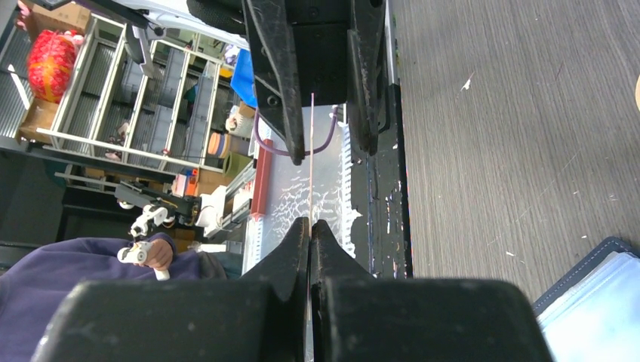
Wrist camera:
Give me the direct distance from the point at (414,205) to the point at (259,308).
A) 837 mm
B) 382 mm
B)
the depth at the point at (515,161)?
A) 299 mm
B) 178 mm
A)
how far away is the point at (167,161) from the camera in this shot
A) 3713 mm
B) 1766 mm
A)
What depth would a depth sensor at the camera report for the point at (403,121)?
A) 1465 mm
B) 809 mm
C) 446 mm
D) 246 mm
C)
